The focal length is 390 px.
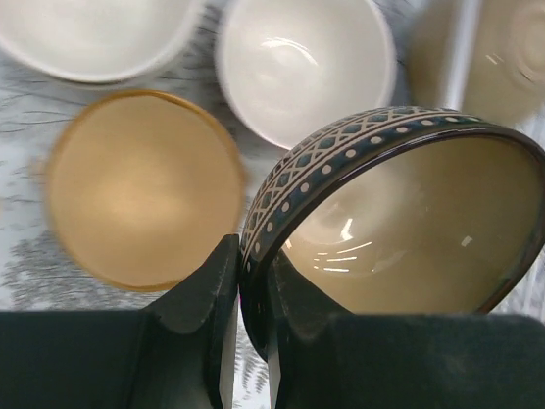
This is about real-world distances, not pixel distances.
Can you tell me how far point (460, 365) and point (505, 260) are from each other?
0.459ft

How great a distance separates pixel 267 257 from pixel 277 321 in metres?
0.035

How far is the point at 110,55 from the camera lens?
0.782 feet

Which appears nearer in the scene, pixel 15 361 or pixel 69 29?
pixel 15 361

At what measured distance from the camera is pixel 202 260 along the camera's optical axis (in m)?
0.228

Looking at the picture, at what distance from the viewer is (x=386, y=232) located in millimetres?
172

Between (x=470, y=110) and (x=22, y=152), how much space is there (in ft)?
0.978

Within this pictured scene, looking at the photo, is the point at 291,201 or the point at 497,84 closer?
the point at 291,201

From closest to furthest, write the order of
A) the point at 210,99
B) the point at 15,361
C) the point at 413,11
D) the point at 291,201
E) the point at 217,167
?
the point at 15,361, the point at 291,201, the point at 217,167, the point at 210,99, the point at 413,11

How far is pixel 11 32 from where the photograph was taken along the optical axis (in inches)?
7.52

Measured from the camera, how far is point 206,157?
0.228 meters

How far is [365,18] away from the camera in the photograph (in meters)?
0.252

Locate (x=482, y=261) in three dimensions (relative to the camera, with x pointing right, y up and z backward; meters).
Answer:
(0.084, -0.023, -0.156)

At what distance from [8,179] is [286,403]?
25.8 cm

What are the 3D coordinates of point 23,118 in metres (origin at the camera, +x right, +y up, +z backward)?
(-0.167, 0.058, -0.246)

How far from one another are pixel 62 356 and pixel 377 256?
0.156 metres

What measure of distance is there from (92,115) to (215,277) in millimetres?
148

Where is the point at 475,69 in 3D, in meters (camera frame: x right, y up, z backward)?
(0.125, 0.083, -0.240)

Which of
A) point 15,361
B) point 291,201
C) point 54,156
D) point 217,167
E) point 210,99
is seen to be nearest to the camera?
point 15,361

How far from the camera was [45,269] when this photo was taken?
25.7 centimetres

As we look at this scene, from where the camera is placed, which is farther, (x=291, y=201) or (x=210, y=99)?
(x=210, y=99)

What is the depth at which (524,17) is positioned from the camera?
9.18 inches

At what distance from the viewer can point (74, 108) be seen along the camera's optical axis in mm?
255
